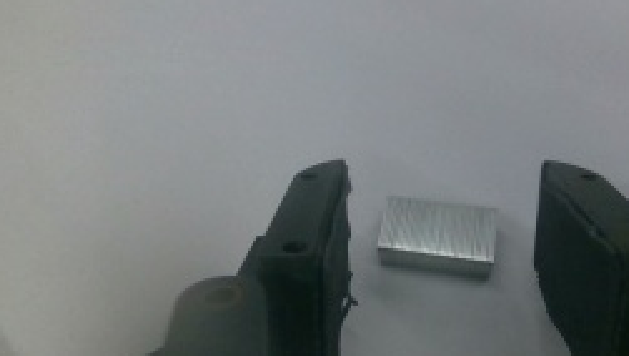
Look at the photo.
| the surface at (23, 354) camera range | 12.4 cm |
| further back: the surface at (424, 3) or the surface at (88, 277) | The surface at (424, 3) |
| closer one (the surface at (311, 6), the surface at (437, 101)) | The surface at (437, 101) |
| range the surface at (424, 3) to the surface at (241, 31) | 5.3 cm |
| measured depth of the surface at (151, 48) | 16.4 cm |
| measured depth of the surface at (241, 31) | 16.1 cm |
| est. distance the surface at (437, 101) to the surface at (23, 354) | 10.8 cm |
